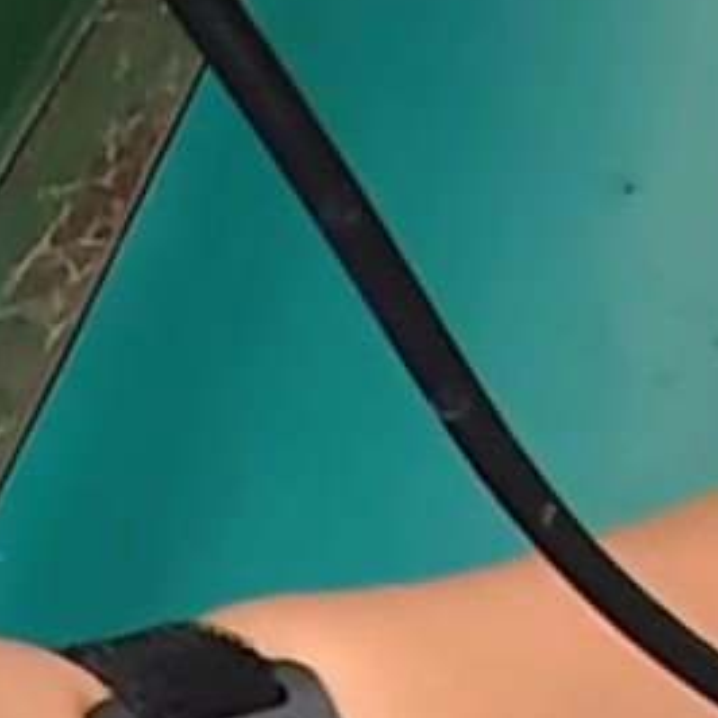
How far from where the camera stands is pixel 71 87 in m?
0.547

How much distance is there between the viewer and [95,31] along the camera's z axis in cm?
57.2

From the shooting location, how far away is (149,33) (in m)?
0.564

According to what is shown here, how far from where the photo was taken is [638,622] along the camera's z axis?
0.617ft

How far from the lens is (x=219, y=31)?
0.487 ft

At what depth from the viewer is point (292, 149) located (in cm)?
15.5

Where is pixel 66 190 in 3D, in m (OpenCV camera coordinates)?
(-0.096, -0.055, 0.511)

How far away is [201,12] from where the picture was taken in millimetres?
148

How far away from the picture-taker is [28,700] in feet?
0.642

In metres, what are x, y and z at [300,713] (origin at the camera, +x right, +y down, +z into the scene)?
(-0.008, 0.048, 0.213)

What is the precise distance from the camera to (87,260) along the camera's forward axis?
48.9 centimetres
